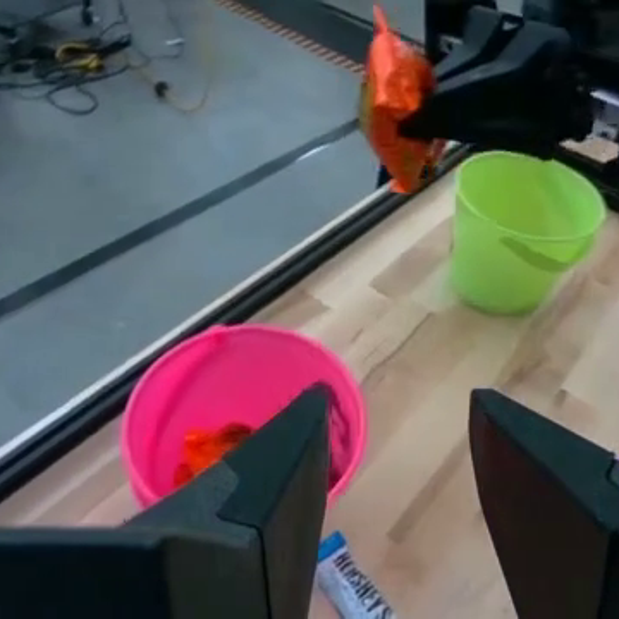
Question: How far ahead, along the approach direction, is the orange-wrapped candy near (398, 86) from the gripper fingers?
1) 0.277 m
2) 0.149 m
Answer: 2

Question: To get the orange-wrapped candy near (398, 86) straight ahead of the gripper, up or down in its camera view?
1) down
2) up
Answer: 2

